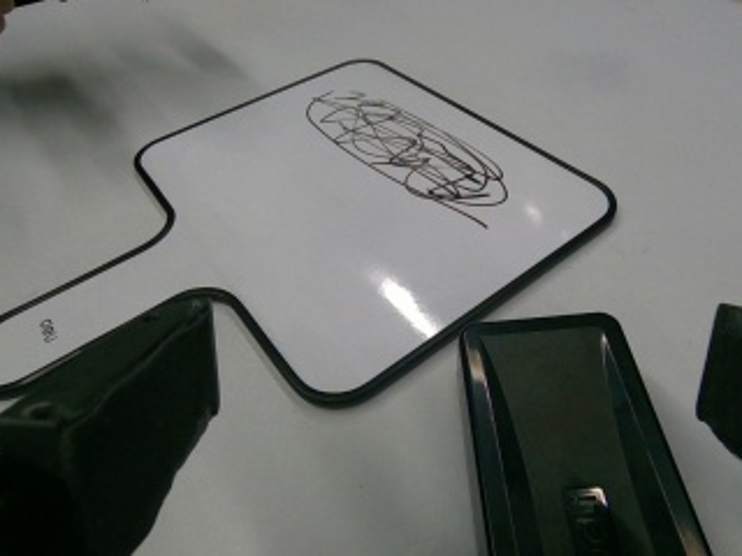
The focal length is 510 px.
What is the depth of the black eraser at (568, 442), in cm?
13.3
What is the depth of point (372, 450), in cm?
15.9
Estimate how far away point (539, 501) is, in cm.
12.1
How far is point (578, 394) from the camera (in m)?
0.138
